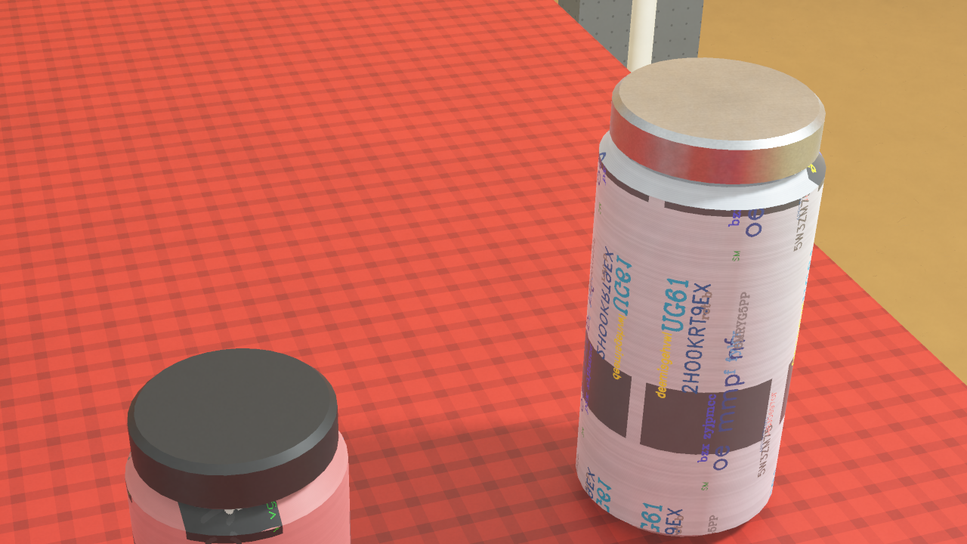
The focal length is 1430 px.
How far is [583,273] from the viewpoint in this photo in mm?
631

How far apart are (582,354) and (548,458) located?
0.225 feet

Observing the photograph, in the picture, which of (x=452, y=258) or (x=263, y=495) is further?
(x=452, y=258)

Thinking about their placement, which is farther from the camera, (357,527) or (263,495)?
(357,527)

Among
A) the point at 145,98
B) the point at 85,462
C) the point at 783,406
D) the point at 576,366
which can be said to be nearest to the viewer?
the point at 783,406

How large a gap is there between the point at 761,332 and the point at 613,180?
0.07 m

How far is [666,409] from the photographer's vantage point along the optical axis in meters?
0.45

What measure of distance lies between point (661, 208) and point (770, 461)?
0.11 meters

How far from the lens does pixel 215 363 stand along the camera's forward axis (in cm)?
40.0

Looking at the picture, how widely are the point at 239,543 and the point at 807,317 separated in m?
0.31

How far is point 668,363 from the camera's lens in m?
0.44

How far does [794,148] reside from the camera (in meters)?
0.41

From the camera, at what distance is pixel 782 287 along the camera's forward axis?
43.5cm

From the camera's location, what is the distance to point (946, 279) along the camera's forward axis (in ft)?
5.93

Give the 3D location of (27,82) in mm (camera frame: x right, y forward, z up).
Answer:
(-253, 790, 105)

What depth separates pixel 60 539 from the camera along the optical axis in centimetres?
47.7

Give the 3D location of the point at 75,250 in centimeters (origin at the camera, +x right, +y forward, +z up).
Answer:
(-18.2, 63.7, 1.0)
